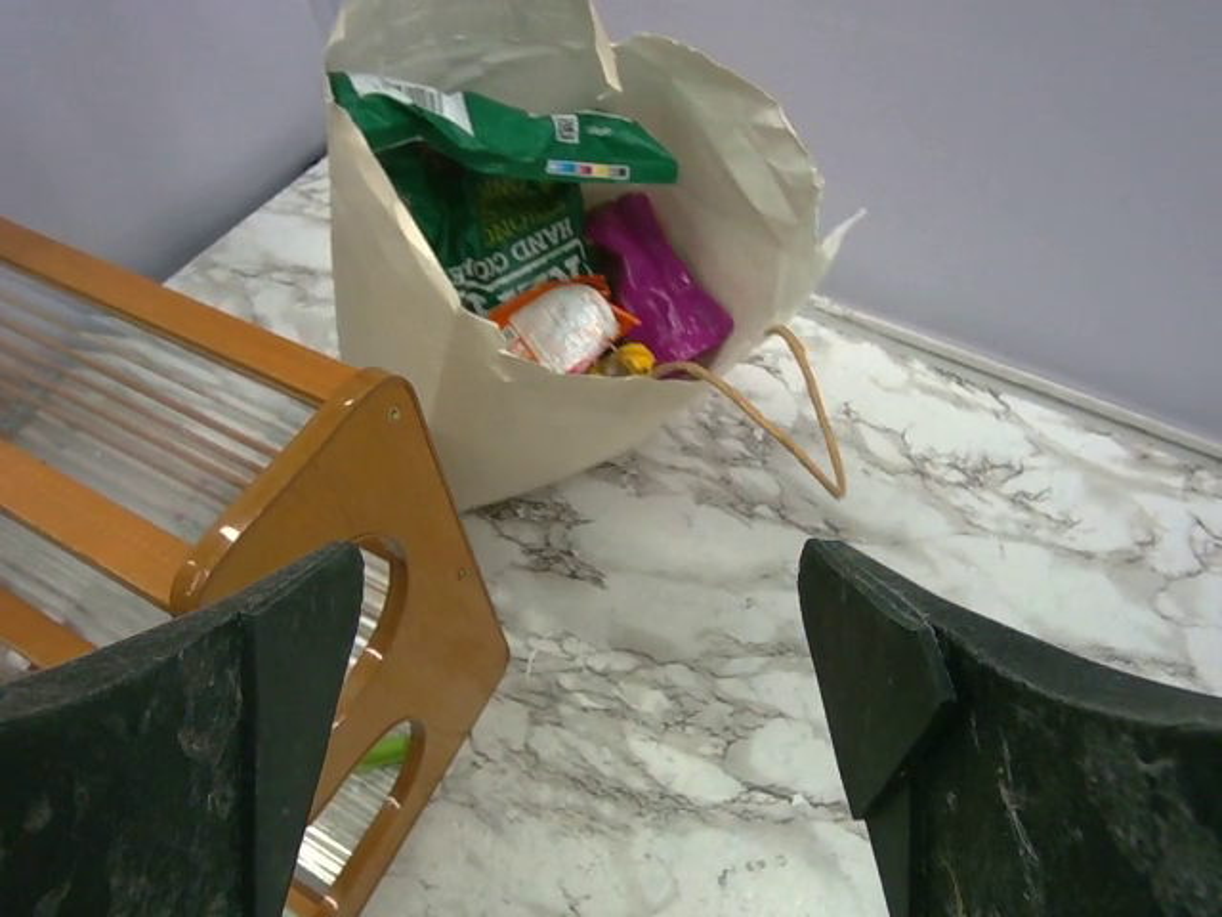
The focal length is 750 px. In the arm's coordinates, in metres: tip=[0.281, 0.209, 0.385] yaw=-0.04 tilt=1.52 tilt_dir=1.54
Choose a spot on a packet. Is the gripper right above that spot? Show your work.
Packet: at (516, 224)
Spot straight below the gripper: (613, 865)
Offset right in the picture ≈ -0.043 m
Offset up in the picture ≈ 0.256 m
Picture right, in the arm's axes = (cos(yaw), sin(yaw)) = (cos(-0.04), sin(-0.04)) = (0.999, -0.040)
Picture up, in the arm's axes = (-sin(yaw), cos(yaw)) = (0.040, 0.999)
Move = offset right * picture right + offset up * picture up = -0.043 * (0.999, -0.040) + 0.256 * (0.040, 0.999) = (-0.033, 0.257) m
Target = tip + move = (0.281, 0.209) + (-0.033, 0.257) = (0.248, 0.466) m
Distance to move = sqrt((-0.033)^2 + 0.257^2) = 0.259 m
Lined up (within 0.02 m)? 0.259 >= 0.02, so no
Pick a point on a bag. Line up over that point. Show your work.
Bag: at (520, 65)
Spot straight below the gripper: (613, 865)
Offset right in the picture ≈ -0.037 m
Offset up in the picture ≈ 0.294 m
Picture right, in the arm's axes = (cos(yaw), sin(yaw)) = (cos(-0.04), sin(-0.04)) = (0.999, -0.040)
Picture up, in the arm's axes = (-sin(yaw), cos(yaw)) = (0.040, 0.999)
Move = offset right * picture right + offset up * picture up = -0.037 * (0.999, -0.040) + 0.294 * (0.040, 0.999) = (-0.025, 0.295) m
Target = tip + move = (0.281, 0.209) + (-0.025, 0.295) = (0.256, 0.504) m
Distance to move = sqrt((-0.025)^2 + 0.295^2) = 0.296 m
Lined up before moving (within 0.02 m)? 0.296 >= 0.02, so no
